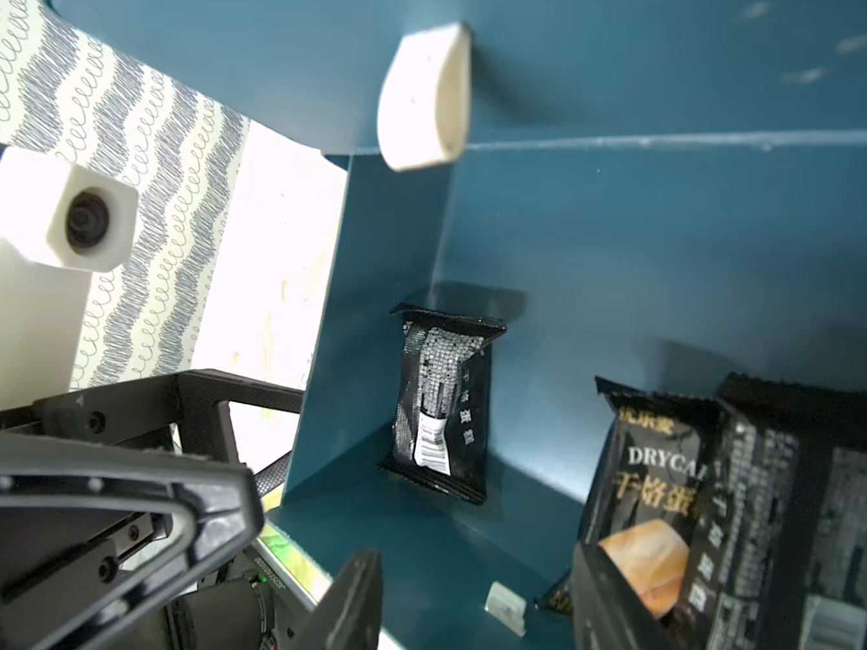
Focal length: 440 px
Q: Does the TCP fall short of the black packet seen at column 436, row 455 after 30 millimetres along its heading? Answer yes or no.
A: yes
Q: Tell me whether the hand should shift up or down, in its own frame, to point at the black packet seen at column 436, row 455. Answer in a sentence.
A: In the tool frame, pointing straight at the black packet seen at column 436, row 455 requires the gripper to move down.
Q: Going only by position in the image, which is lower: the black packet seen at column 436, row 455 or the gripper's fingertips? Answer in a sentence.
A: The gripper's fingertips are lower in the image.
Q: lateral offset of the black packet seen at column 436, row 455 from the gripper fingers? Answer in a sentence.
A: Seen from the wrist camera, the black packet seen at column 436, row 455 is offset from the fingertips by 0.016 metres to the left.
